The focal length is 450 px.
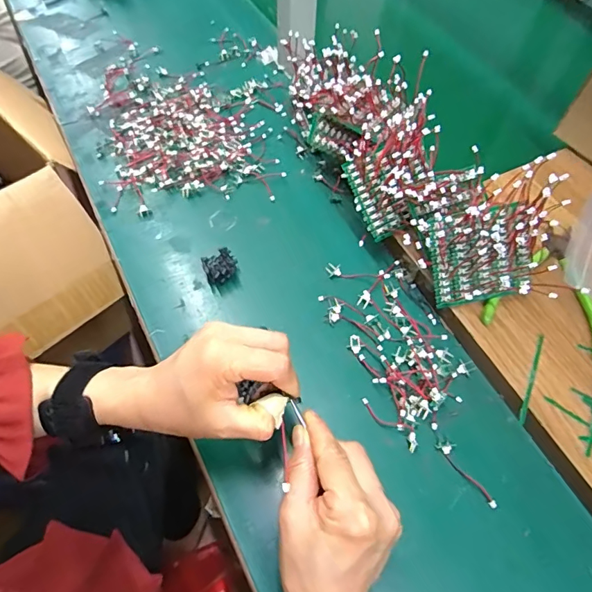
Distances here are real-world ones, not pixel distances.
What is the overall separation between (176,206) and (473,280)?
32.3 cm

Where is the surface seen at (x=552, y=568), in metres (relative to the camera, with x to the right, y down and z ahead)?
(0.190, 0.202, 0.334)

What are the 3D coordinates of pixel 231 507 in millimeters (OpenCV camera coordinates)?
(-51, 167, 357)

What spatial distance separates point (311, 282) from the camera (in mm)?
459

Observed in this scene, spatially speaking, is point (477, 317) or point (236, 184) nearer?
point (477, 317)

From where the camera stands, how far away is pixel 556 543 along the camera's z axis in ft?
1.12

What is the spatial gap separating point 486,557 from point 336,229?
326 mm

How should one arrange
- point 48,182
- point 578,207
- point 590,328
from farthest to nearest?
point 48,182
point 578,207
point 590,328

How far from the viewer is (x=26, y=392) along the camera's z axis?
297 mm

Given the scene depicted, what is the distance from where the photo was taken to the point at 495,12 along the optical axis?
874 mm

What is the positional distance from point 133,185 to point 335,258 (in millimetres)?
248

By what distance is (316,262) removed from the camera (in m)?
0.47

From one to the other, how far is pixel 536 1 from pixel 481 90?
167 mm

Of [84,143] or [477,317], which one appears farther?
[84,143]

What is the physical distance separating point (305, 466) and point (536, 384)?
0.22 metres

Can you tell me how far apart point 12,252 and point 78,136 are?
0.17 meters

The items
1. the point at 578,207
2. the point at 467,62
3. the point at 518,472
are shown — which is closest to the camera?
the point at 518,472

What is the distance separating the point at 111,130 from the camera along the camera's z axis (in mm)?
563

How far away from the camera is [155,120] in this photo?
1.853ft

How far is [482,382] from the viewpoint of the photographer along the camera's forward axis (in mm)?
406

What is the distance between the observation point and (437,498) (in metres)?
0.36

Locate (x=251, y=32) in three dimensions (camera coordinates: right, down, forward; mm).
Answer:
(-65, -391, 669)
